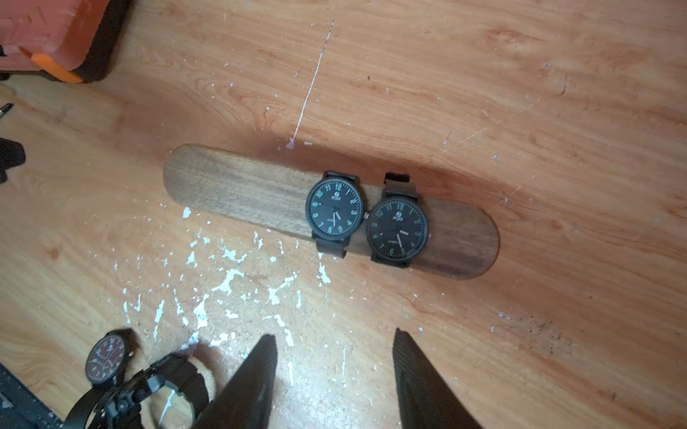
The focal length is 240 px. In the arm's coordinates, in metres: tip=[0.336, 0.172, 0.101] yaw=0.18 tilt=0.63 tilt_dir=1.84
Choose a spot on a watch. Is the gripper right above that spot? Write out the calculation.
Watch: at (397, 231)
Going straight down, the gripper lands at: (345, 300)
Offset right in the image ~ 0.030 m
Offset up in the image ~ 0.044 m
Image right, in the arm's axes = (cos(yaw), sin(yaw)) = (cos(0.18), sin(0.18)) = (0.984, 0.179)
Image up, in the arm's axes = (-sin(yaw), cos(yaw)) = (-0.179, 0.984)
Move = offset right * image right + offset up * image up = 0.030 * (0.984, 0.179) + 0.044 * (-0.179, 0.984) = (0.022, 0.049) m
Goal = tip + move = (0.336, 0.172) + (0.022, 0.049) = (0.358, 0.221) m
Distance to move = sqrt(0.022**2 + 0.049**2) = 0.054 m
Lined up (within 0.02 m)? 0.054 >= 0.02, so no
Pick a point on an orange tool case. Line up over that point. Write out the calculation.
Orange tool case: at (58, 36)
Going straight down, the gripper lands at: (345, 300)
Offset right in the image ~ -0.278 m
Offset up in the image ~ 0.223 m
Image right, in the arm's axes = (cos(yaw), sin(yaw)) = (cos(0.18), sin(0.18)) = (0.984, 0.179)
Image up, in the arm's axes = (-sin(yaw), cos(yaw)) = (-0.179, 0.984)
Move = offset right * image right + offset up * image up = -0.278 * (0.984, 0.179) + 0.223 * (-0.179, 0.984) = (-0.313, 0.170) m
Goal = tip + move = (0.336, 0.172) + (-0.313, 0.170) = (0.023, 0.342) m
Distance to move = sqrt((-0.313)**2 + 0.170**2) = 0.356 m
Lined up to begin with (within 0.02 m)? 0.356 >= 0.02, so no
